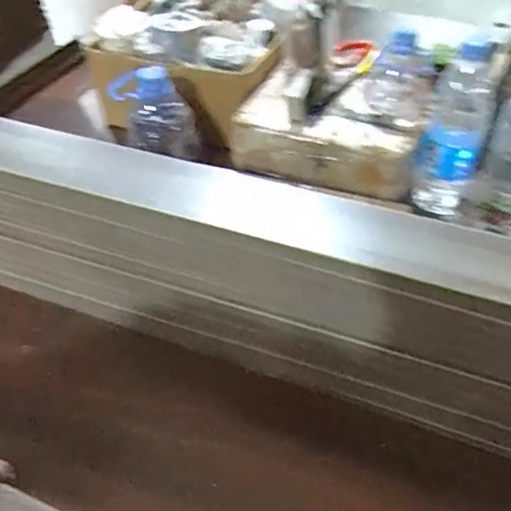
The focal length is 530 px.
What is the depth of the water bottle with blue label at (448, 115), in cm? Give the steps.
Edges: (485, 35), (427, 215)
Physical size ≈ 21.7 cm
Size in pixels = √((485 - 427)² + (215 - 35)²) = 189 px
Distance from the camera = focal length × physical size / size in pixels = 530 × 21.7 / 189 = 60.9 cm
